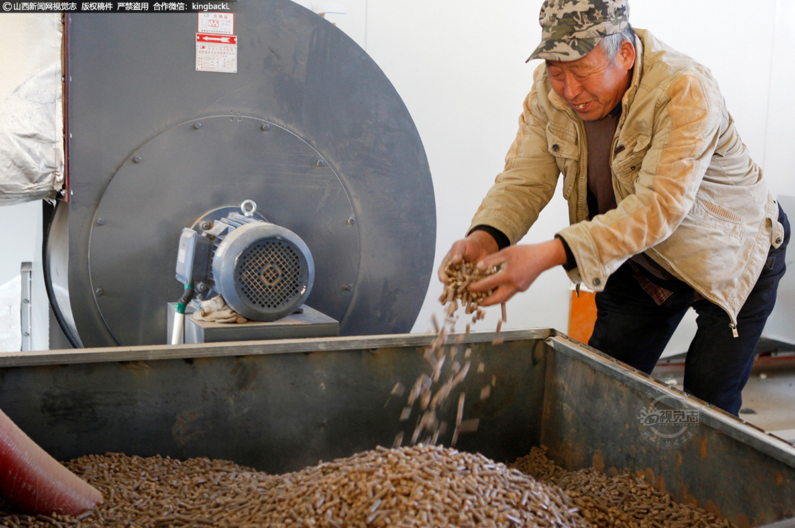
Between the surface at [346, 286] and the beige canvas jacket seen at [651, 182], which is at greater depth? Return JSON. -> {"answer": "surface at [346, 286]"}
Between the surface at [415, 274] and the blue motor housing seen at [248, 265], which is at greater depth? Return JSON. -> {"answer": "surface at [415, 274]"}
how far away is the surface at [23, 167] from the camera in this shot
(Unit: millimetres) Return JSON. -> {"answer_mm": 2215}
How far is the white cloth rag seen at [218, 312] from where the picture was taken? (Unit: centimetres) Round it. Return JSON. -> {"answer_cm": 226}
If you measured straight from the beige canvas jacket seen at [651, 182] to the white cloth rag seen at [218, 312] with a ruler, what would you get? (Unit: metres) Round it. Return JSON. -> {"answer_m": 1.12}
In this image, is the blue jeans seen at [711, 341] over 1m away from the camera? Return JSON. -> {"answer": true}
